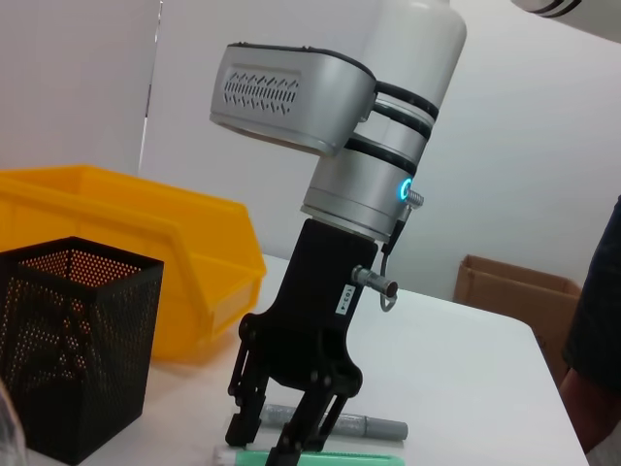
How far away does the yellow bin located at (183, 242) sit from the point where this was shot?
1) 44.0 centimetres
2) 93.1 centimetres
1
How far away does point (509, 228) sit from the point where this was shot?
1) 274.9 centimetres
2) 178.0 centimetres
1
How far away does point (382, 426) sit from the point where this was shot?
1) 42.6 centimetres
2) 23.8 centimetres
1
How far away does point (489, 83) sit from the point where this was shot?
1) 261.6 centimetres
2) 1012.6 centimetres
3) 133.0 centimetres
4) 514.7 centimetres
1
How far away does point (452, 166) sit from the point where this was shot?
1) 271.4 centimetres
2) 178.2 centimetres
1
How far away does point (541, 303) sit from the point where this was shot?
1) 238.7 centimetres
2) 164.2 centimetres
1
